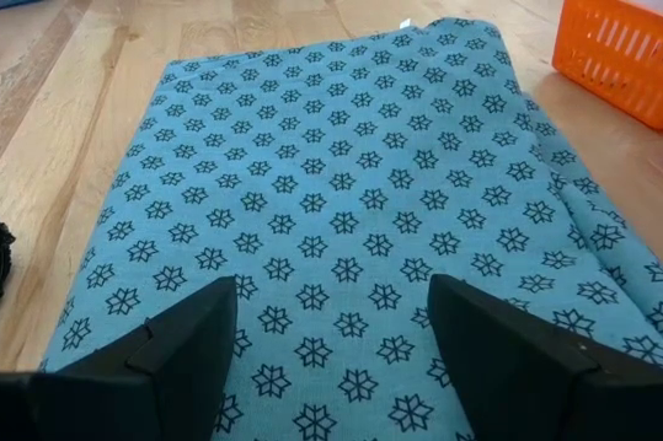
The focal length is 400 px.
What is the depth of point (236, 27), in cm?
33.0
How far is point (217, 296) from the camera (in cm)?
9.0
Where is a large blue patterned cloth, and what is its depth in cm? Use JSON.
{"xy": [347, 167], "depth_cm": 14.5}
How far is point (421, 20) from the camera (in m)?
0.343
